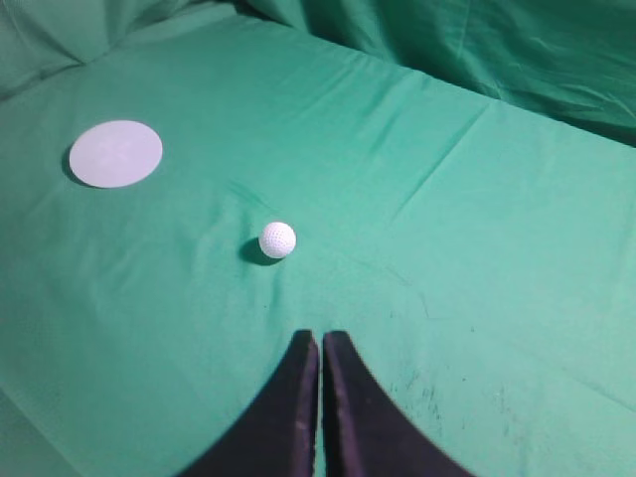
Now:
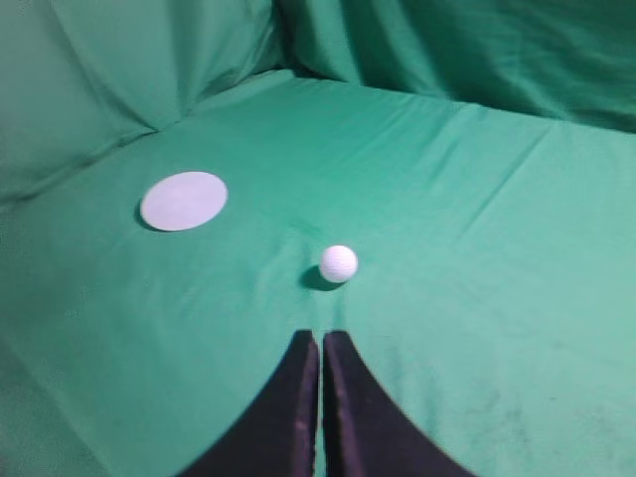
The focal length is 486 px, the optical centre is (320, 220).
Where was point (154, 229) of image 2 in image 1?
[84, 184]
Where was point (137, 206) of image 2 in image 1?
[64, 155]
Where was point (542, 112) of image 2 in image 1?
[481, 89]
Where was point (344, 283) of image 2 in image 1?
[282, 259]
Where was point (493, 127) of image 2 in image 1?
[434, 100]
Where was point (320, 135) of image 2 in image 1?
[263, 89]
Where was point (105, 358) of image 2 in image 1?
[37, 327]
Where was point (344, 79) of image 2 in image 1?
[289, 24]
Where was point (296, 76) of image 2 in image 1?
[238, 12]
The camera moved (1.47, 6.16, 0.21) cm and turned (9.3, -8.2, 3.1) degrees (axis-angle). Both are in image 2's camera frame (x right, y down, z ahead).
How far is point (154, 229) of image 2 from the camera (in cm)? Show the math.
In image 1: (84, 184)
Lens distortion: small
Corrected for the turn = (84, 184) rotated by (-9.3, 8.2, -3.1) degrees = (165, 273)
Disparity in y = 273 - 229 = 44 px
Pixels from centre = 273 - 220 = 53 px
Depth = (focal length * move down - pixels from centre * move ahead) / disparity = (486 * 6.16 - 53 * 0.21) / 44 = (2993.76 - 11.13) / 44 = 2982.63 / 44 = 67.8 cm
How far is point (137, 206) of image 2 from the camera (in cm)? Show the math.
In image 1: (64, 155)
Lens distortion: small
Corrected for the turn = (64, 155) rotated by (-9.3, 8.2, -3.1) degrees = (148, 247)
Disparity in y = 247 - 206 = 41 px
Pixels from centre = 247 - 220 = 27 px
Depth = (focal length * move down - pixels from centre * move ahead) / disparity = (486 * 6.16 - 27 * 0.21) / 41 = (2993.76 - 5.67) / 41 = 2988.09 / 41 = 72.9 cm
